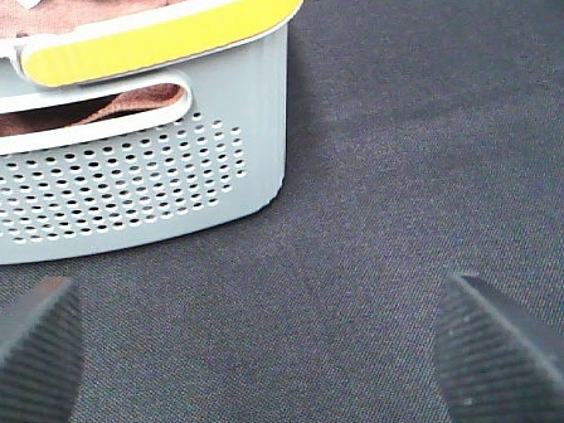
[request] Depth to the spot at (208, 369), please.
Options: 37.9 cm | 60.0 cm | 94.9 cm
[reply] 37.9 cm
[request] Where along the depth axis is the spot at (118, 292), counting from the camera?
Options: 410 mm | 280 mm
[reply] 410 mm
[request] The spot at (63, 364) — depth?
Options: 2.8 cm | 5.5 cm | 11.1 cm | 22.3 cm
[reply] 11.1 cm
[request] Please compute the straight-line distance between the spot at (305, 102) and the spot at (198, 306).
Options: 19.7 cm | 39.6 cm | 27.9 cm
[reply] 19.7 cm
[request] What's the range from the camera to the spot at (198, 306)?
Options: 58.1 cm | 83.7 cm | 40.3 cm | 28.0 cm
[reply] 40.3 cm
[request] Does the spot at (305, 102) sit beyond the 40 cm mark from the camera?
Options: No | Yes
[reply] Yes
